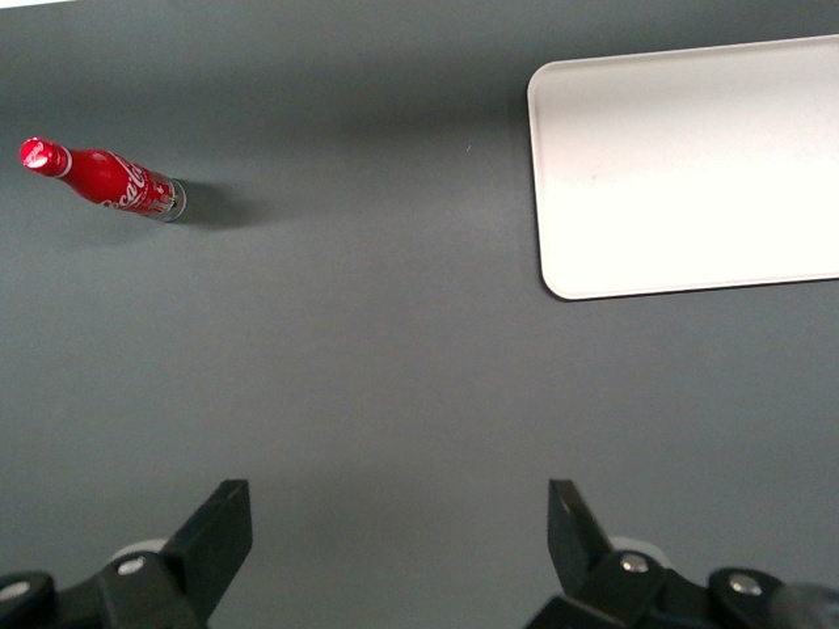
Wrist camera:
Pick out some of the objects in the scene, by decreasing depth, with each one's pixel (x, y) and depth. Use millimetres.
1. white tray: [698, 168]; 560 mm
2. red coca-cola bottle: [102, 177]; 462 mm

